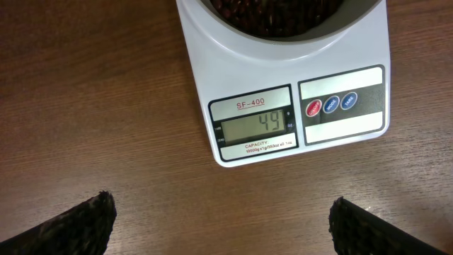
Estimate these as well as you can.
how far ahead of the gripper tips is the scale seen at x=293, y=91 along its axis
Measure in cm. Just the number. 10.8
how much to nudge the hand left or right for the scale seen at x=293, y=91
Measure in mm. right: 54
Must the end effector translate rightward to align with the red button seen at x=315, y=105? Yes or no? Yes.
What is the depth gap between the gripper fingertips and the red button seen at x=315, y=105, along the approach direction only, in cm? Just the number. 10.7
